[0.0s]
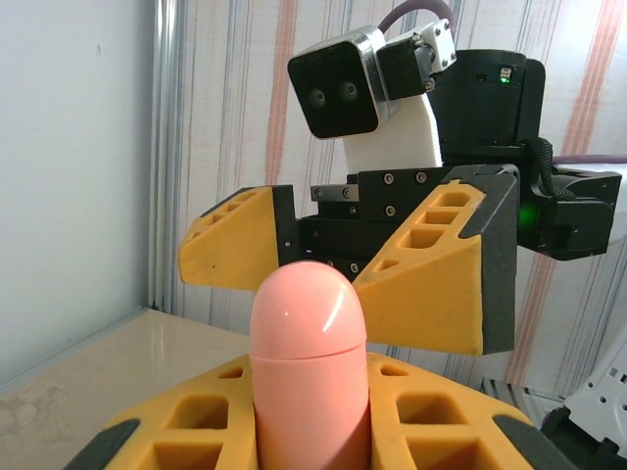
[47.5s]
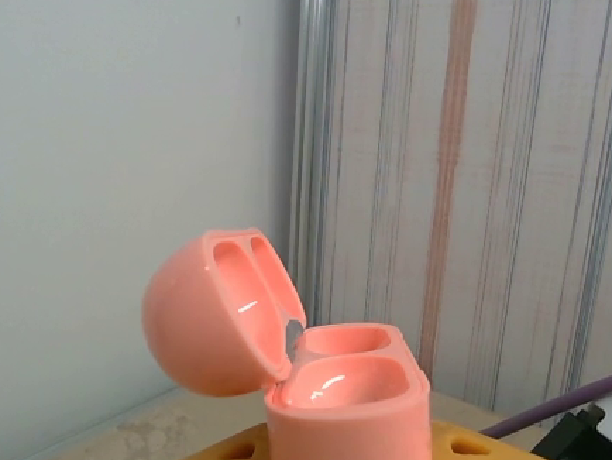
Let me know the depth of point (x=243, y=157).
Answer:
approx. 93.2 cm
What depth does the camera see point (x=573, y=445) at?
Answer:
approx. 22.3 cm
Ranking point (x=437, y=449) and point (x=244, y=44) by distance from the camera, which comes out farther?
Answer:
point (x=244, y=44)
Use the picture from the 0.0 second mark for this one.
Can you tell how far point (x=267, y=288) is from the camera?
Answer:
approx. 6.8 cm
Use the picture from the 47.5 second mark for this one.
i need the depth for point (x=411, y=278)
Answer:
approx. 88.4 cm
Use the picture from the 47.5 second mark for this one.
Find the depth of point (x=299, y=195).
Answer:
approx. 97.5 cm
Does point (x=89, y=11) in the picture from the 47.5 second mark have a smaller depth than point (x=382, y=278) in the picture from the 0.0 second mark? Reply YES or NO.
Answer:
NO
